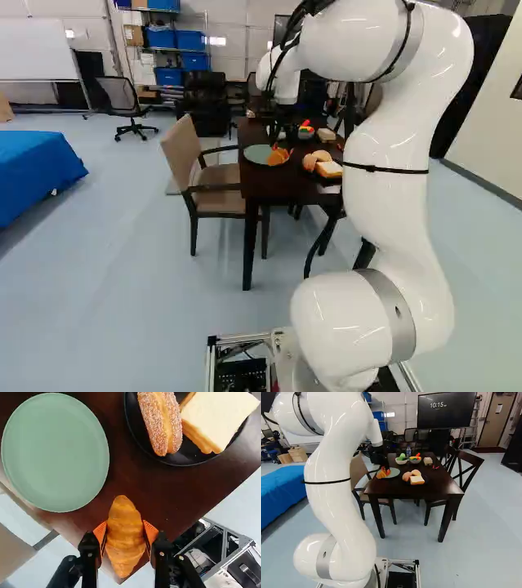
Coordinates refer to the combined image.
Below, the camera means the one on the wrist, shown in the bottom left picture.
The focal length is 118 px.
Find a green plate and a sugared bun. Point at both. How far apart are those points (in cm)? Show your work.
Green plate: pixel (55, 451), depth ≈ 27.3 cm
Sugared bun: pixel (155, 421), depth ≈ 20.6 cm
Difference across the image ≈ 21.8 cm
Depth difference = 27.3 - 20.6 = 6.7 cm
Straight-line distance = √(difference across the image² + depth difference²) = √(21.8² + 6.7²) = 22.8 cm
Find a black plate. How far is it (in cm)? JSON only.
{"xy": [182, 460], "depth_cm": 26.5}
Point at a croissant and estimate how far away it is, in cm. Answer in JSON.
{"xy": [123, 538], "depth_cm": 16.6}
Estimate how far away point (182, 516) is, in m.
0.30
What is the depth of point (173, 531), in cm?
30.9
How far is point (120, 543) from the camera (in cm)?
16.6
